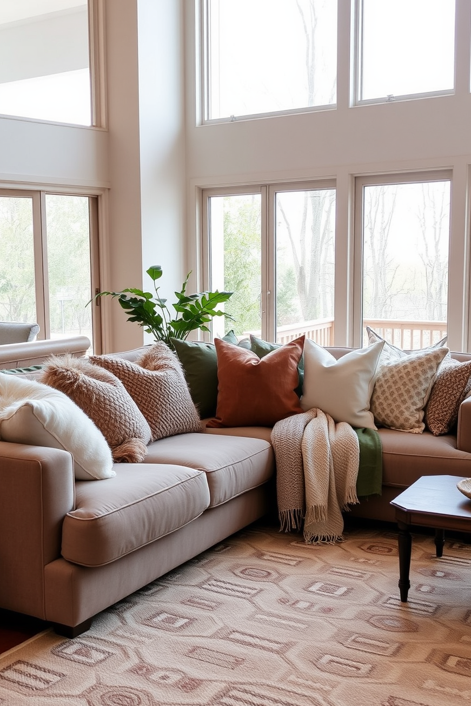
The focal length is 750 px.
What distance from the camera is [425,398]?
12.9ft

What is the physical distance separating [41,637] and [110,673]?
365mm

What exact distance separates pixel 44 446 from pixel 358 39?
4.44 m

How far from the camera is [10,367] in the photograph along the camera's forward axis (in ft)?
12.7

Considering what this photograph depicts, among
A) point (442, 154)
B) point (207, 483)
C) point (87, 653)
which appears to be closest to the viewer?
point (87, 653)

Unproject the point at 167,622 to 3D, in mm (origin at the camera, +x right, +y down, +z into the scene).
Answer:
(-247, 975, 2749)

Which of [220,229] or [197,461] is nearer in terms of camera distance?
[197,461]

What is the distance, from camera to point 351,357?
4070mm

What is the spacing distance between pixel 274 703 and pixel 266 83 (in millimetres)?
5337

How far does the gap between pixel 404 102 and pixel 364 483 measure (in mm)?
3188

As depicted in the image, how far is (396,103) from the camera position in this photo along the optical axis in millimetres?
5579

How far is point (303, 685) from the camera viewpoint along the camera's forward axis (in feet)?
7.58

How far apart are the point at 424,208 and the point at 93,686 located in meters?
4.32

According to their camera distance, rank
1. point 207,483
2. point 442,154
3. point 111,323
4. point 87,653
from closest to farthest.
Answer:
point 87,653 < point 207,483 < point 442,154 < point 111,323

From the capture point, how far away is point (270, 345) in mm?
4418

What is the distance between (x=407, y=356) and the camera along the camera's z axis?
4.14 metres

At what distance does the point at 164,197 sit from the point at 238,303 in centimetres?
112

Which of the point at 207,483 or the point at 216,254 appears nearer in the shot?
the point at 207,483

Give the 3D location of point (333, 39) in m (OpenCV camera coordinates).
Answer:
(0.78, -2.50, 5.96)

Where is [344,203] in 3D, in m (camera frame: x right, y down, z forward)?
(0.85, -1.17, 5.88)

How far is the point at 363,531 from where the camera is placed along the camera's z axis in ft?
12.3

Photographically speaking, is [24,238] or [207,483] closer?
[207,483]

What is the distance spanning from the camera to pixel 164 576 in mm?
3178
